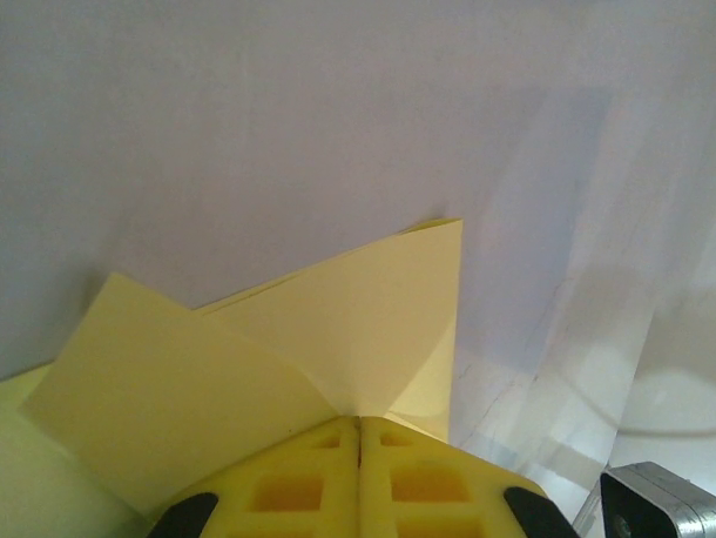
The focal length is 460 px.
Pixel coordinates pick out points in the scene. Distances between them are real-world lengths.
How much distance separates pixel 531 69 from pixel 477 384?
9.2cm

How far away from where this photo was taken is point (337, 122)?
0.232 feet

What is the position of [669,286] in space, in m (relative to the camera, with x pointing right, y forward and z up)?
(0.390, 0.576, -0.021)

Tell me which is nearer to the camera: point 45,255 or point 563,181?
point 45,255

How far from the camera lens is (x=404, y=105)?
0.082 meters

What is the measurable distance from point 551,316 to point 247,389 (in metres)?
0.155

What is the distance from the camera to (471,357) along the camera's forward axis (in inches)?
5.39

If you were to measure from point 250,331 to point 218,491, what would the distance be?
23 millimetres

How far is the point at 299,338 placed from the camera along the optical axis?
0.077 m

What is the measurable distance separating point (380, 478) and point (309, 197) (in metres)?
0.043

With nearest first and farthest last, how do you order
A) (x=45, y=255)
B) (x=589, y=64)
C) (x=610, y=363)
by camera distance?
(x=45, y=255)
(x=589, y=64)
(x=610, y=363)

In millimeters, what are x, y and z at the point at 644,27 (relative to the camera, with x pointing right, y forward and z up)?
(118, 189, 99)

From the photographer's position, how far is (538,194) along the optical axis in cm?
14.5

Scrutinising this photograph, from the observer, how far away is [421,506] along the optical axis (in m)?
0.061

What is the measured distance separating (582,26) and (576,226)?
0.255 ft

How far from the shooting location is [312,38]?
2.49 inches

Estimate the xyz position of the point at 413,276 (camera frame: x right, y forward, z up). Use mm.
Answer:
(12, 99, -2)

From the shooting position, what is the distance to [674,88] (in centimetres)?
27.2

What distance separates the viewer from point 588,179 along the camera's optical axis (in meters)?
0.183

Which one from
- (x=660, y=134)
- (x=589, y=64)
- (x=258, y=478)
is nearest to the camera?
(x=258, y=478)

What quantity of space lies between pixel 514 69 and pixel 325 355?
82 mm

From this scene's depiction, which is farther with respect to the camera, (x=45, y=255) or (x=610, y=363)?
(x=610, y=363)
